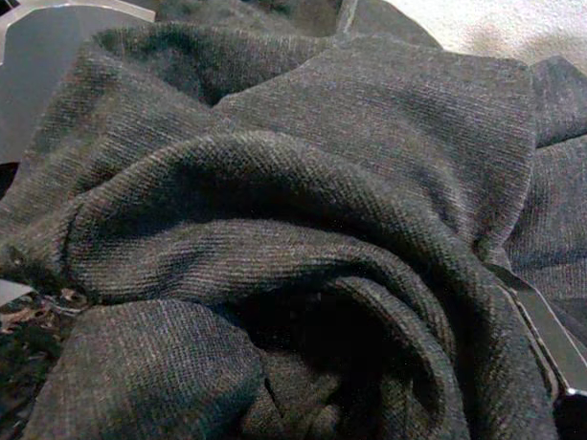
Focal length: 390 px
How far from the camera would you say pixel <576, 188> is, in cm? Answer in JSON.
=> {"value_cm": 10.2}
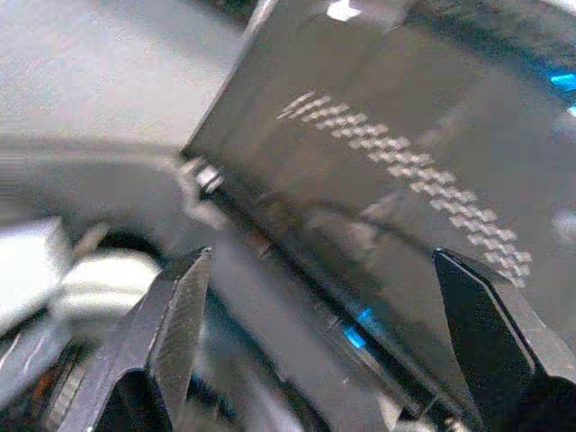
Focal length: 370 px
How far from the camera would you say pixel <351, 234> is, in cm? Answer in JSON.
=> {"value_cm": 34.0}
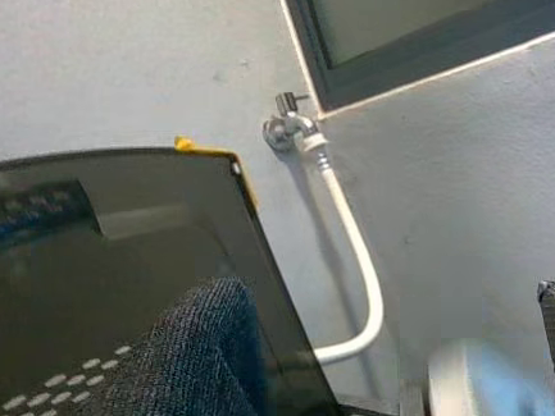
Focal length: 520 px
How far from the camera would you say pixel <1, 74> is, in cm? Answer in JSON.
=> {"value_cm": 53.6}
